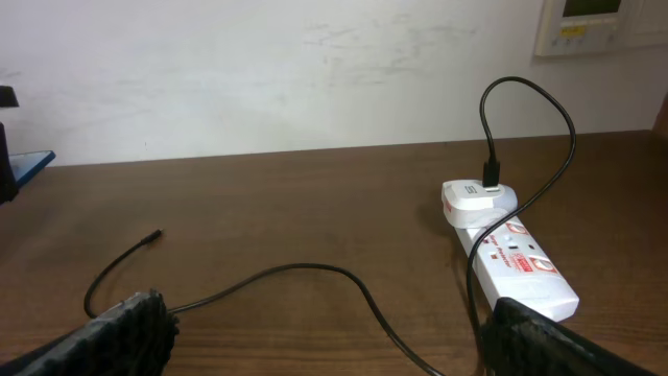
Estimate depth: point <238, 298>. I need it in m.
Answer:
0.327 m
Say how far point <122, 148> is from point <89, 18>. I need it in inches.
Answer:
8.7 in
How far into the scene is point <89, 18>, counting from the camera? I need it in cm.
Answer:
53.1 cm
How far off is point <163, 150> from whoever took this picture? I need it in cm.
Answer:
63.8 cm
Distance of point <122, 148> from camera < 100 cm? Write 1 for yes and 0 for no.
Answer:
1
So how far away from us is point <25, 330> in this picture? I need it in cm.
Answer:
31.1 cm
